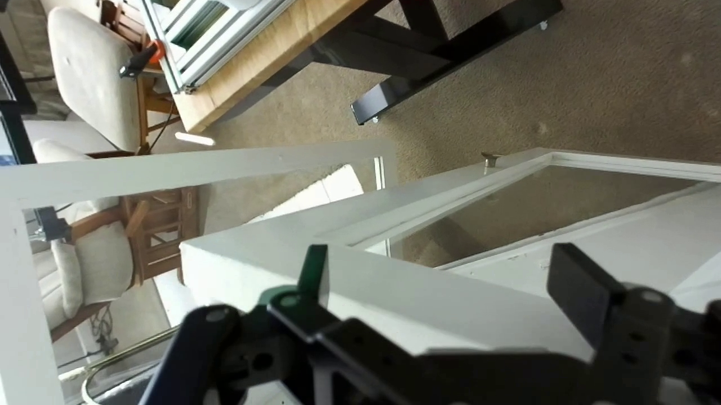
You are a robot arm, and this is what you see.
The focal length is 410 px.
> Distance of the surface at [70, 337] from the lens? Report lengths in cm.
Close to 55.5 centimeters.
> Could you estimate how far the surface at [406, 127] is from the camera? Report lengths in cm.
Looks like 136.5 centimeters.
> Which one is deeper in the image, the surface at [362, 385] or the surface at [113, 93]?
The surface at [113, 93] is further.
